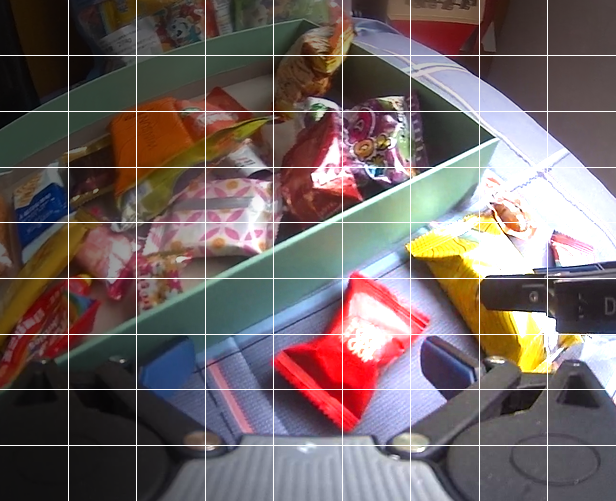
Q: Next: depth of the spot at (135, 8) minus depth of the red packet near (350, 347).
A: It's 11 cm farther away.
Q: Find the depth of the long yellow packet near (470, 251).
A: 18 cm or so.
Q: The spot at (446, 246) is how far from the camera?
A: I'd say 19 cm.
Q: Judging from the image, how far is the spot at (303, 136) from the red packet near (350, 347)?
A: My estimate is 14 cm.
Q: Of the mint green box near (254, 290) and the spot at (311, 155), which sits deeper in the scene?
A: The spot at (311, 155), I'd say.
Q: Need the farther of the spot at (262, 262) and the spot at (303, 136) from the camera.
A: Looks like the spot at (303, 136).
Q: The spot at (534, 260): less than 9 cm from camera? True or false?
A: false
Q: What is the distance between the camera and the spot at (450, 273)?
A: Looks like 19 cm.
